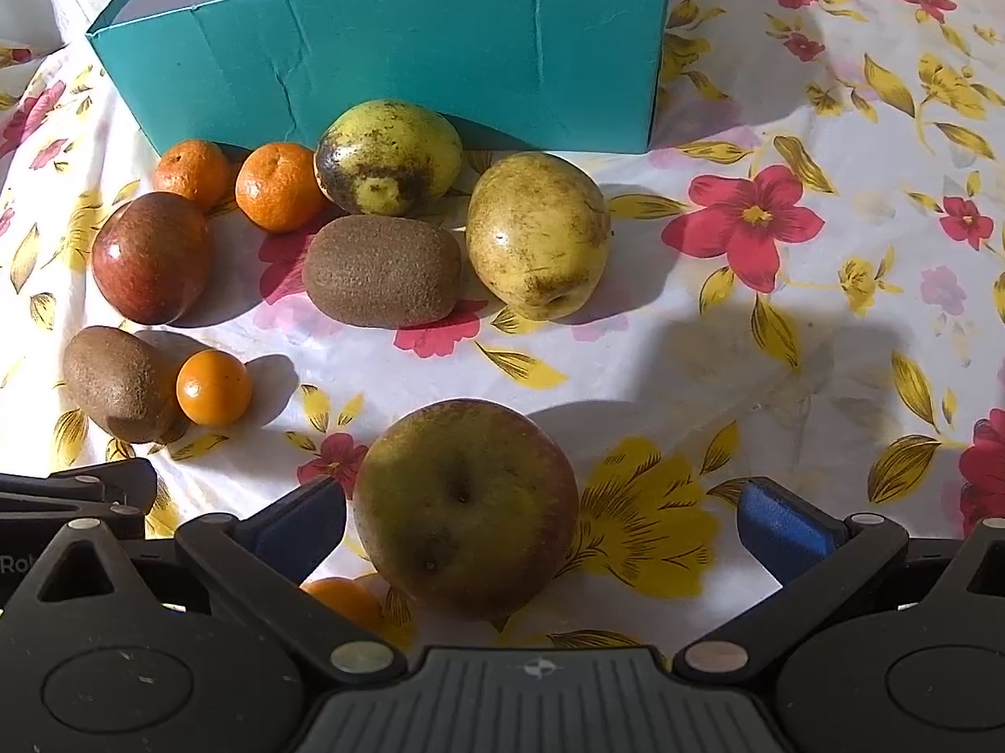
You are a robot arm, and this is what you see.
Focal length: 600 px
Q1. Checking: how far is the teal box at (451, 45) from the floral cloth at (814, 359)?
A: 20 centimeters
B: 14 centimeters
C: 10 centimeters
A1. A

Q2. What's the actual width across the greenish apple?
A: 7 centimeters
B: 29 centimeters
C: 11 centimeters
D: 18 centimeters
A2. A

